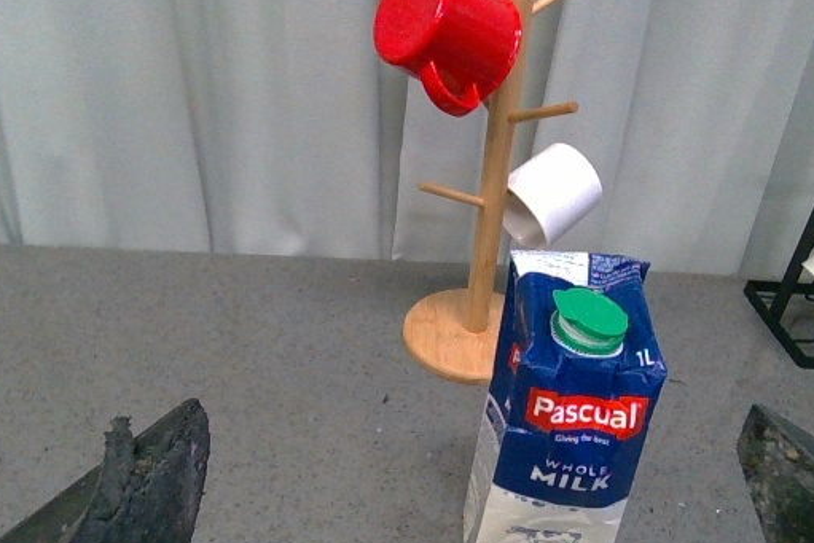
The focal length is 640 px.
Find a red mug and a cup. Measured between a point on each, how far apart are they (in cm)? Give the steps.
Red mug: pixel (448, 31), depth ~ 37.8 cm
Cup: pixel (555, 190), depth ~ 50.4 cm
Offset in the image plane ~ 11.6 cm
Depth offset = 50.4 - 37.8 = 12.6 cm
Total distance = sqrt(offset in the image plane**2 + depth offset**2) = sqrt(11.6**2 + 12.6**2) = 17.1 cm
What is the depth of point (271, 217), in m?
0.681
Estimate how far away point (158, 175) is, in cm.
65.0
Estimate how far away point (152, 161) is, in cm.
64.1
